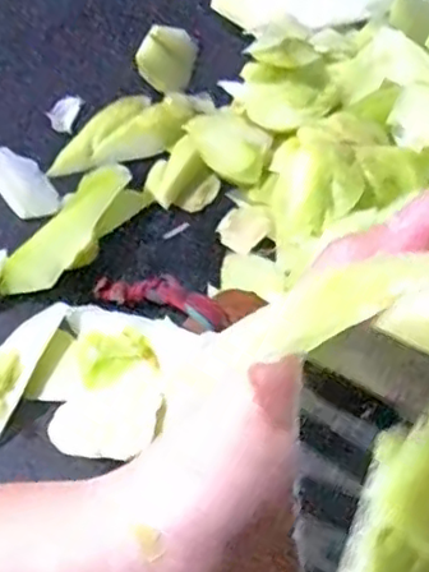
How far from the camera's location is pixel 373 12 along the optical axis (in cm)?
42.2

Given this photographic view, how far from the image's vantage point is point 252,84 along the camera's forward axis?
37.8cm

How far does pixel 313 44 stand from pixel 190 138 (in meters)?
0.09

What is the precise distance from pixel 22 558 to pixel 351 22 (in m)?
0.34

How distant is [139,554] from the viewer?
16.8 cm

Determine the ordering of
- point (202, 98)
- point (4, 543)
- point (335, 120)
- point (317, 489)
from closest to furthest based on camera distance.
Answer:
1. point (317, 489)
2. point (4, 543)
3. point (335, 120)
4. point (202, 98)

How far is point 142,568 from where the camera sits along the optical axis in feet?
0.55

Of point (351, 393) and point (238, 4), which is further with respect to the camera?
point (238, 4)

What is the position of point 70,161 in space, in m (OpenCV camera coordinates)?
(-0.068, -0.059, 0.374)

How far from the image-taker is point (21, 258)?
1.051 feet

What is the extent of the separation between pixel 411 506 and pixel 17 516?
109 mm

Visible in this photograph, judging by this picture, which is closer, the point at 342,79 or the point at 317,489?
the point at 317,489

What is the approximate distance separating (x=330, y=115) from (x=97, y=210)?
119mm

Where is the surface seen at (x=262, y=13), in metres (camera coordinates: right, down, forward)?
(0.026, -0.144, 0.414)

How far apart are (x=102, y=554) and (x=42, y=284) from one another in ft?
0.53

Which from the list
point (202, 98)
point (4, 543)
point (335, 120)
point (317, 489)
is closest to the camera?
point (317, 489)

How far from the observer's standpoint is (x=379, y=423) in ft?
0.43

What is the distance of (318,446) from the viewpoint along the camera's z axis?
126mm

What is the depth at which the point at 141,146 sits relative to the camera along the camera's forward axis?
376mm

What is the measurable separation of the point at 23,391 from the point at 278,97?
186 millimetres

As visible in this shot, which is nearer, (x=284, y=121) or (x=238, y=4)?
(x=284, y=121)

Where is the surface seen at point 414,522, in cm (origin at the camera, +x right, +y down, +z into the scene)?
(3.3, 3.9, 11.8)

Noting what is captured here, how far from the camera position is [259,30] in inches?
16.02
